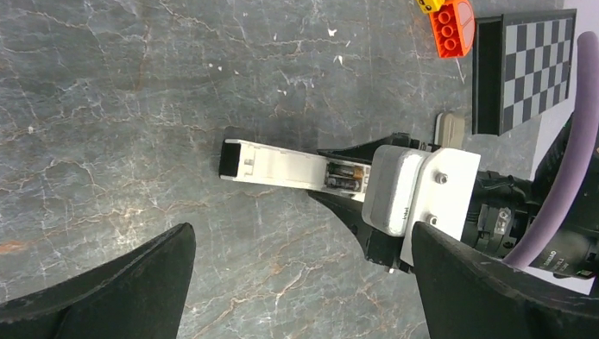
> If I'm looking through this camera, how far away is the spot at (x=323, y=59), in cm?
Approximately 33.1 centimetres.
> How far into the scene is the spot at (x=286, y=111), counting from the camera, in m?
About 0.313 metres from the camera.
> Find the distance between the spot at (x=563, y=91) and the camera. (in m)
Depth: 0.675 metres.
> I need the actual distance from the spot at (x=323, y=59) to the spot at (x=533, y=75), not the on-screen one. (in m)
About 0.411 metres, straight-line.
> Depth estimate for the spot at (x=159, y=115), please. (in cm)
Its depth is about 24.6 centimetres.
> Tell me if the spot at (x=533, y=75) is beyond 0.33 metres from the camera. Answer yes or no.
Yes
